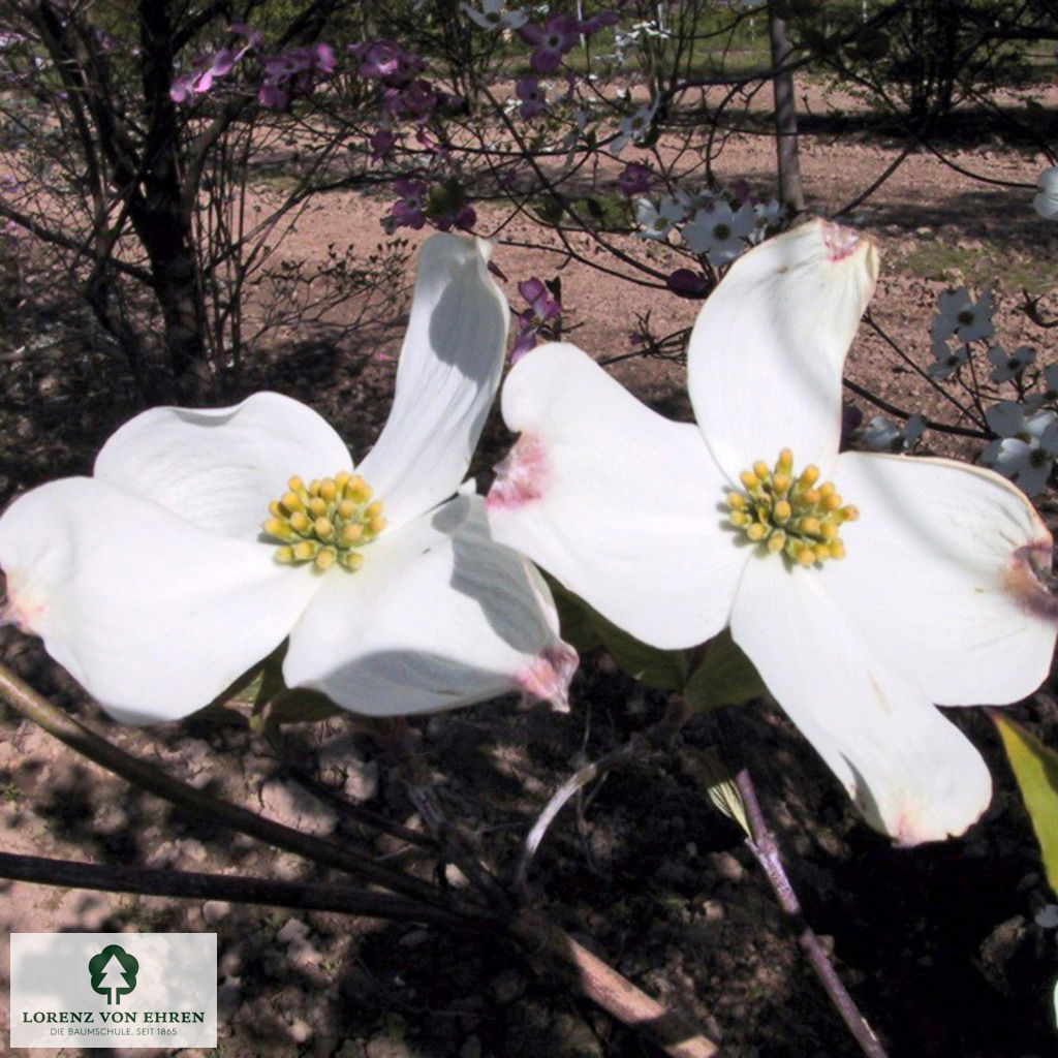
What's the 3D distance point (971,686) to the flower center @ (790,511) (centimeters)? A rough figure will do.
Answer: I'd say 3 cm.
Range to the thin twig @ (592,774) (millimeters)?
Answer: Depth: 250 mm.
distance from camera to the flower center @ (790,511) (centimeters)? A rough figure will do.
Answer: 21 cm, roughly.
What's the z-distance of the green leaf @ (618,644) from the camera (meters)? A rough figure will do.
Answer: 0.22 m.
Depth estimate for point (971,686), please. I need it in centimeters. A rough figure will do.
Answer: Approximately 21 cm.
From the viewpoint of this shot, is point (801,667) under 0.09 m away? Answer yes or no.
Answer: No
